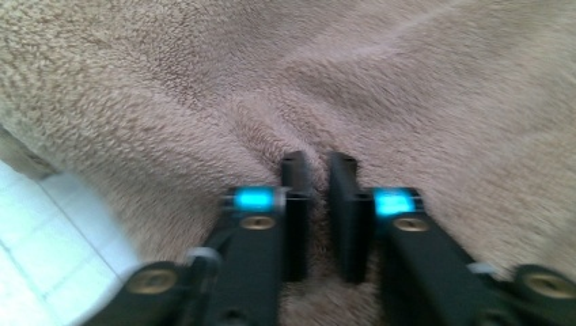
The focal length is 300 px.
| the surface at (420, 55) vs the surface at (128, 192) nearer | the surface at (128, 192) |
| the surface at (128, 192) distance from the surface at (560, 260) | 0.136 m |
| the surface at (292, 102) ↔ the surface at (37, 166) distance | 0.104 m |
| distance from the surface at (245, 76) to the surface at (420, 55) | 0.090 m |
